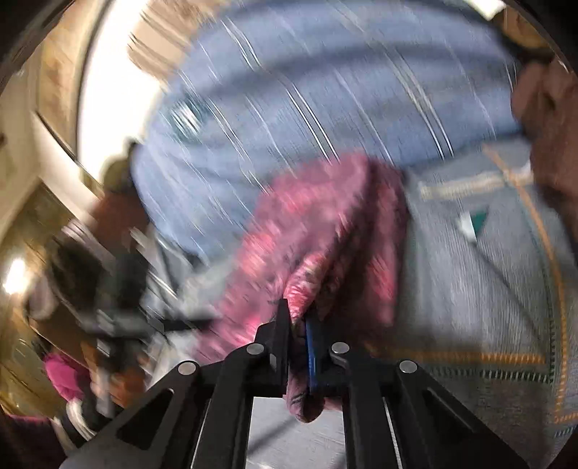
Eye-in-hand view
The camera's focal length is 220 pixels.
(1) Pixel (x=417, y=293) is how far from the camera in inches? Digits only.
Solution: 5
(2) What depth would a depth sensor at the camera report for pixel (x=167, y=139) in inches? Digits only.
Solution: 19
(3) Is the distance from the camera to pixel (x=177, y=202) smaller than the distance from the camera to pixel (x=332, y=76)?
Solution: no
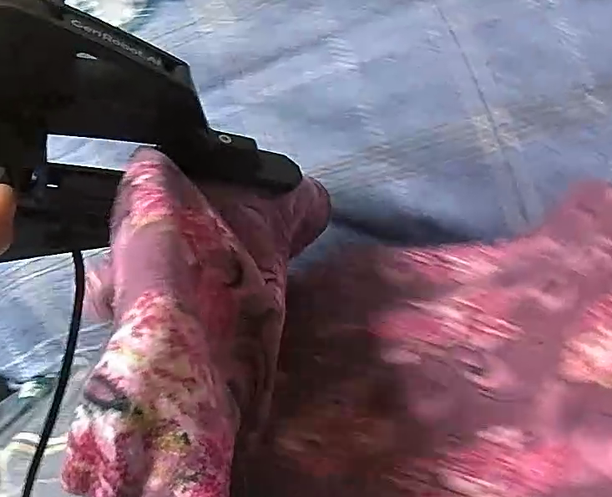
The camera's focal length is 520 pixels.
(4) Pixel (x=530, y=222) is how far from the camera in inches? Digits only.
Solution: 13
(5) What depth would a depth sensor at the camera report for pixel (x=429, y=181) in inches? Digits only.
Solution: 14
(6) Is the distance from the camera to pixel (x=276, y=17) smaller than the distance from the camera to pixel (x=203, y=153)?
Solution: no
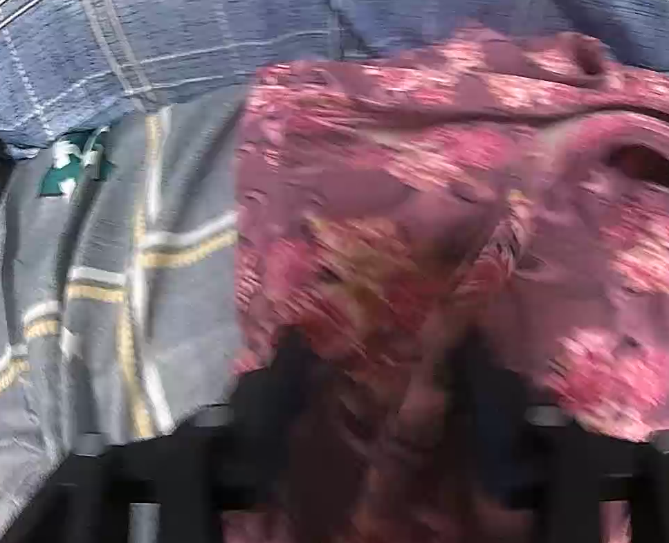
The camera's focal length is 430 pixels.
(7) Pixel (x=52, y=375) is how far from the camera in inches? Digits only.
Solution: 7
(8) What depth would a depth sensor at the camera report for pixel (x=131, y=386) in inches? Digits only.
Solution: 7
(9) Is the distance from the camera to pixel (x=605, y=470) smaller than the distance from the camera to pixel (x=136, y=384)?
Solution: yes
